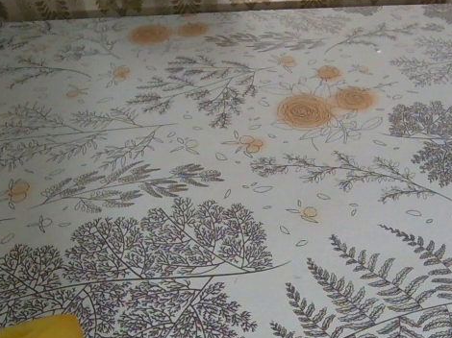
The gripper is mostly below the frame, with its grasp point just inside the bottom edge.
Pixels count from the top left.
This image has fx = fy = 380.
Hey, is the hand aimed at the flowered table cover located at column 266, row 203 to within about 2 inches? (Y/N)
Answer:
Y
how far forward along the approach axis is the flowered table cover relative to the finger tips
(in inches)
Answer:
5.0 inches
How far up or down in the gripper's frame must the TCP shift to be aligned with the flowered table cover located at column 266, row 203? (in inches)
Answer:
down by 1.1 inches
